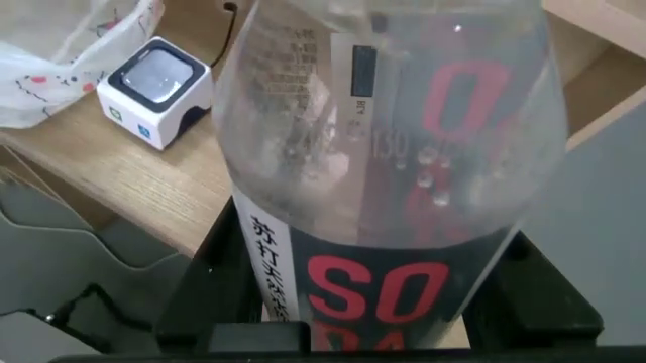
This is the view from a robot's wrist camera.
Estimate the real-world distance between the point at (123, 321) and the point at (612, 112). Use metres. About 1.182 metres.
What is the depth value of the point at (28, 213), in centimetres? Its depth is about 102.3 centimetres.
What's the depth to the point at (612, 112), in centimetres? Estimated at 36.7 centimetres.
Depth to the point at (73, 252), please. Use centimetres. It's roughly 100.2 centimetres from the lens.
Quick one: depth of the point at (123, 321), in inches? About 37.5 inches.
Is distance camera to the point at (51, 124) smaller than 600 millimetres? yes
